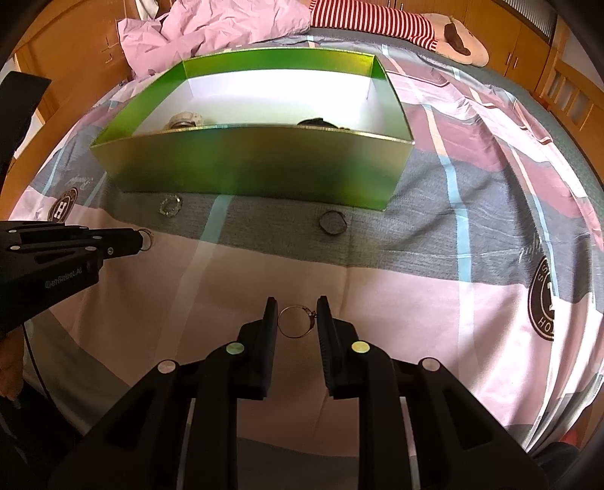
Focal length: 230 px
Camera distance of the surface at (x=254, y=79) (centimeters)? No need to be exact.
Answer: 26cm.
The surface at (x=99, y=225) closer than 40cm to the lens?
Answer: Yes.
Tell me how much more distant the surface at (x=305, y=121) is than the surface at (x=244, y=370). I need it in centimeters. No need to be exact.
Answer: 14cm.
